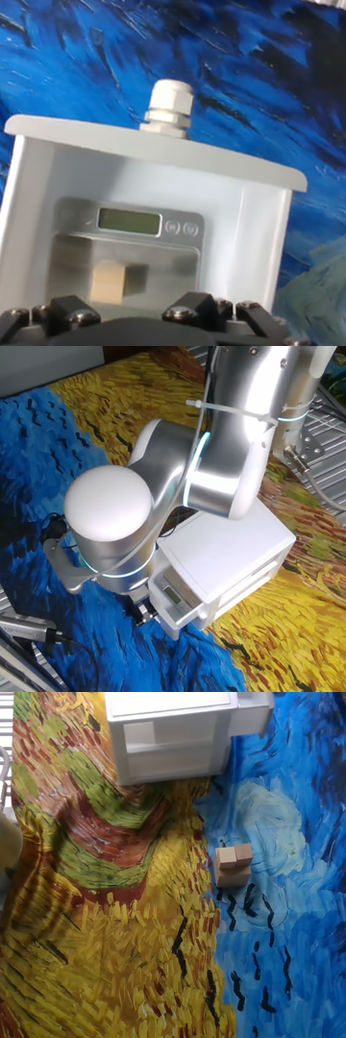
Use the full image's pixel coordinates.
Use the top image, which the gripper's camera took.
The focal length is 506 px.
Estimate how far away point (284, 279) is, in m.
0.460
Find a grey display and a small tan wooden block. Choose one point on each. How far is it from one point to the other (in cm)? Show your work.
Grey display: pixel (128, 220), depth ≈ 34.6 cm
Small tan wooden block: pixel (112, 283), depth ≈ 33.2 cm
Offset in the image plane ≈ 4.1 cm
Depth offset = 34.6 - 33.2 = 1.4 cm
Distance = √(offset in the image plane² + depth offset²) = √(4.1² + 1.4²) = 4.3 cm
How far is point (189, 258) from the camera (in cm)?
34.2
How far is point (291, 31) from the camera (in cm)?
46.5
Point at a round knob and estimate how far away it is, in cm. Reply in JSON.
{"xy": [170, 105], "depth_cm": 29.6}
